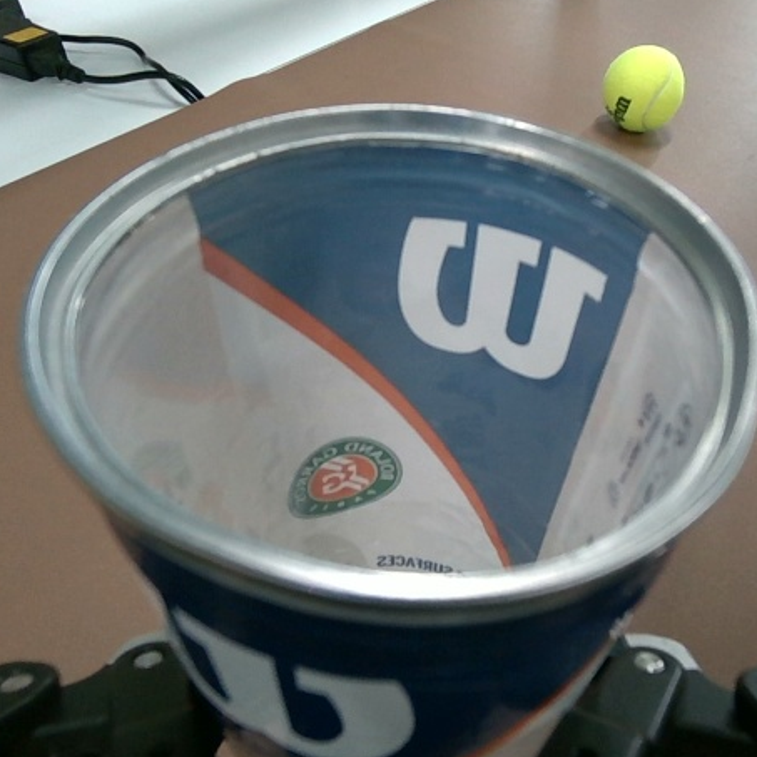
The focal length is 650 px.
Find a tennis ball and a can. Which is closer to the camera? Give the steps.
Tennis ball: at (644, 77), depth ≈ 52.7 cm
Can: at (395, 378), depth ≈ 13.9 cm
Depths: 13.9 < 52.7
Closer: can
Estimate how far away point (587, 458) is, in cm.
12.7
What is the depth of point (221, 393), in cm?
12.0
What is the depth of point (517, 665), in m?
0.066
